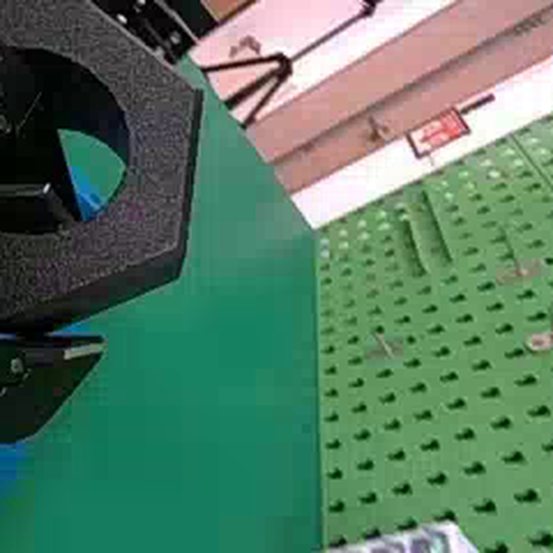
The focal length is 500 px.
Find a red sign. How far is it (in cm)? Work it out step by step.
Position in the image: (438, 132)
Edge pixels: (410, 148), (464, 117)
Size in the image = sqrt((464 - 410)^2 + (148 - 117)^2) = 62 px
Actual size: about 17.4 cm
Depth = focal length * actual size / size in the image = 500 * 17.4 / 62 = 140.3 cm
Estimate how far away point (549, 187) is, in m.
0.906
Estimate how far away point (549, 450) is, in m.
0.603
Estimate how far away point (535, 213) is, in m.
0.879
